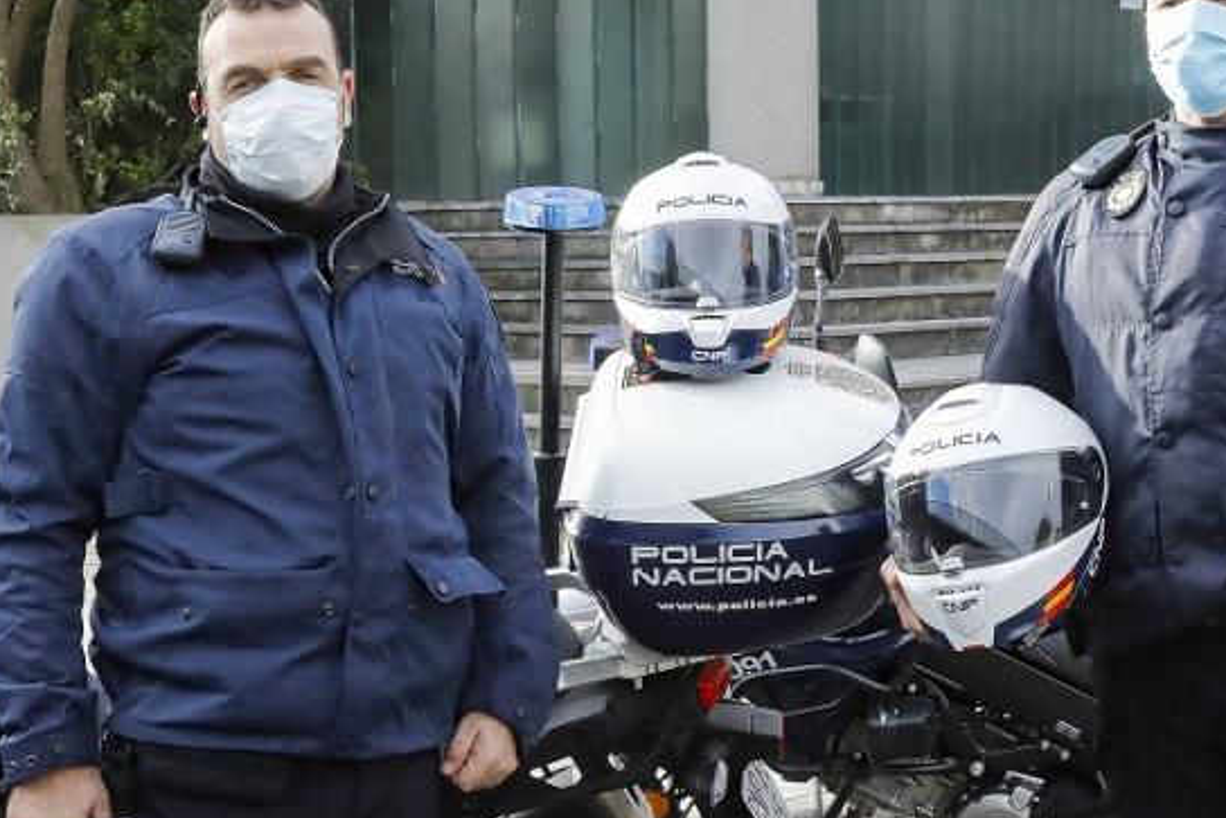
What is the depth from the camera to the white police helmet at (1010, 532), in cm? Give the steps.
Edge pixels: (995, 382), (995, 647)
Physical span across the view ~ 35.1 cm
Apparent span = 647 - 382 = 265 px
Focal length ~ 2780 px
Depth = focal length * physical span / apparent span = 2780 * 35.1 / 265 = 368.2 cm
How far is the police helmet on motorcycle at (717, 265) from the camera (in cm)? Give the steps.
Edge pixels: (705, 152), (705, 376)
Physical span across the view ~ 35.4 cm
Apparent span = 376 - 152 = 224 px
Depth = focal length * physical span / apparent span = 2780 * 35.4 / 224 = 439.3 cm
